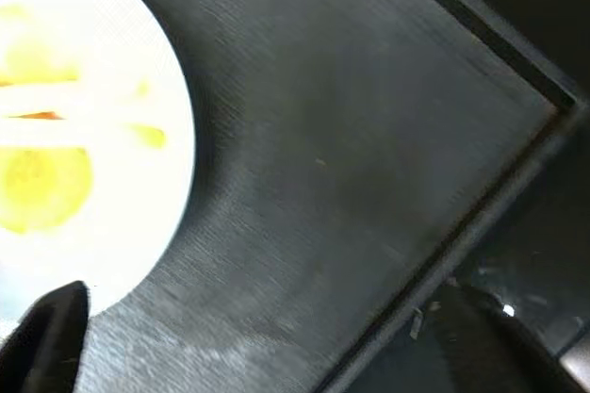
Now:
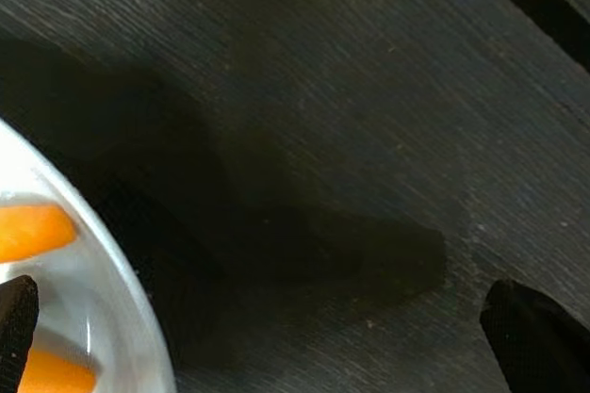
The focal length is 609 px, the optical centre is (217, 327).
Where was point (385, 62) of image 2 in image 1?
[339, 10]
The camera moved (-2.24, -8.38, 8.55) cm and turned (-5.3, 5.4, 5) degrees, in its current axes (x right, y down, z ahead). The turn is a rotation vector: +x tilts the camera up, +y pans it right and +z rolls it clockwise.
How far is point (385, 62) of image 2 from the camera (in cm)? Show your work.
Same point in image 1: (339, 10)
Lens distortion: small
Without the rotation = (339, 10) rotated by (5.3, -5.4, -5) degrees = (254, -68)
Parallax in x = 254 − 385 = -131 px
Pixels from centre = 254 − 217 = 37 px
Depth = (focal length × move right − pixels from centre × move ahead) ÷ parallax = (609 × (-2.24) − 37 × 8.55) ÷ (-131) = (-1364.16 − 316.35) ÷ (-131) = -1680.51 ÷ (-131) = 12.8 cm
